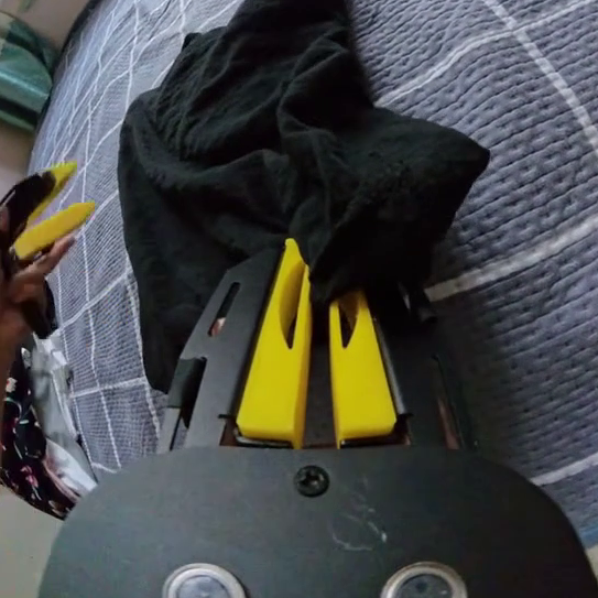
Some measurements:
How far into the scene is pixel (76, 187), counting from the camera?
A: 108.4 cm
B: 50.2 cm

B

Where along the depth axis is pixel (132, 426), counting from the camera?
A: 77.3 cm
B: 36.8 cm
C: 53.4 cm

B

I'd like the distance from the camera to pixel (124, 370).
A: 80.3 cm
B: 37.1 cm
C: 17.2 cm

B

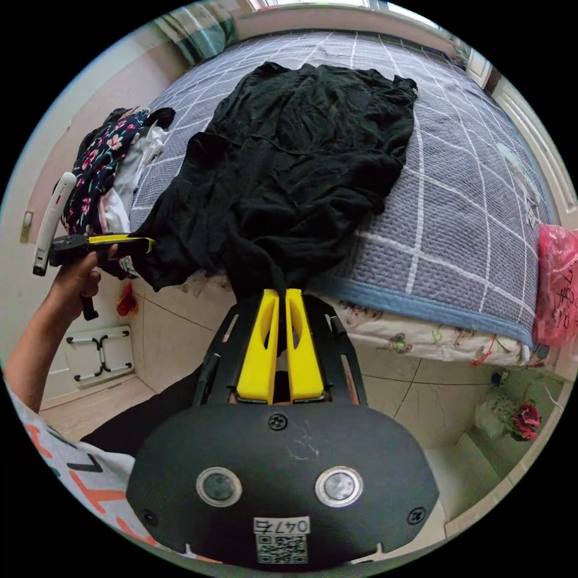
How far into the scene is pixel (170, 380), counting from the camera?
A: 84.1 cm
B: 20.6 cm
C: 41.6 cm

A

Where along the depth axis is pixel (384, 335), counting from the camera?
A: 20.5 cm
B: 33.6 cm
C: 55.1 cm

A

I'd like the distance from the camera to pixel (221, 285).
A: 48.3 cm
B: 24.9 cm

B

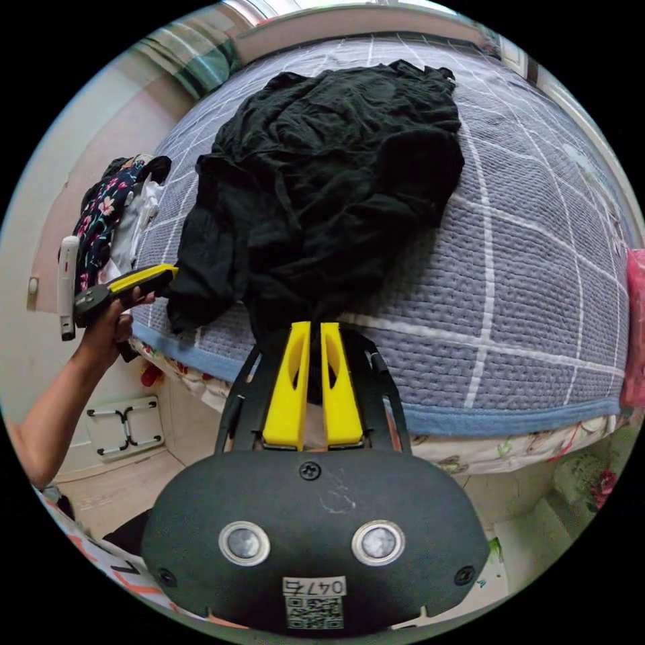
How far into the scene is pixel (266, 193), counting from the camera?
A: 18.0 cm
B: 10.7 cm

A

Where along the depth axis is pixel (457, 379), counting from the camera?
A: 23.3 cm
B: 13.1 cm

B

I'd like the distance from the camera to pixel (467, 362).
A: 5.9 cm
B: 13.0 cm

B

